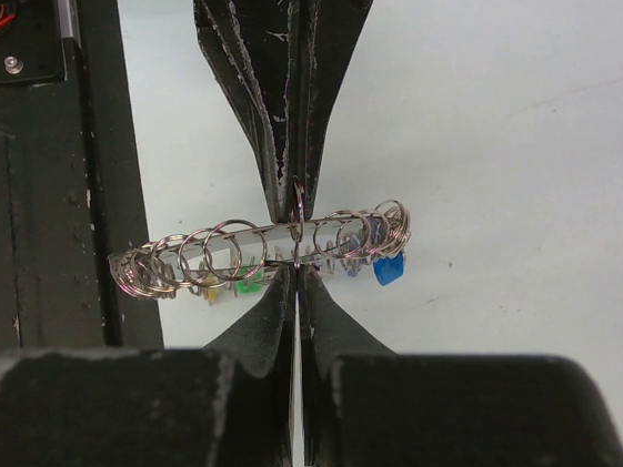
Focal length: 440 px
distance from the surface at 257,365 to the surface at 605,39: 0.555 metres.
the surface at 257,365 z-depth: 0.068 metres.
sensor-to-surface at 142,28 distance: 0.391 metres.
the surface at 284,102 vs the surface at 605,39 nearer: The surface at 284,102.
Euclidean distance the surface at 528,9 to the surface at 290,54: 0.446 metres.
